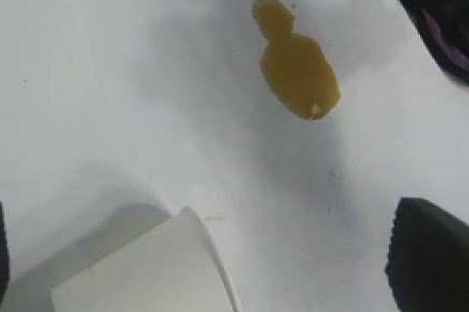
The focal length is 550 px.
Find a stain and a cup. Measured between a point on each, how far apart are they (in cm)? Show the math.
Stain: pixel (294, 70), depth: about 36.3 cm
Cup: pixel (146, 299), depth: about 24.4 cm
Difference in the image plane: about 13.9 cm
Depth difference = 36.3 - 24.4 = 11.9 cm
Straight-line distance = sqrt(difference in the image plane^2 + depth difference^2) = sqrt(13.9^2 + 11.9^2) = 18.3 cm
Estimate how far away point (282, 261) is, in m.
0.354
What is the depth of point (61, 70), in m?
0.303
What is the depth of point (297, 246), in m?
0.360
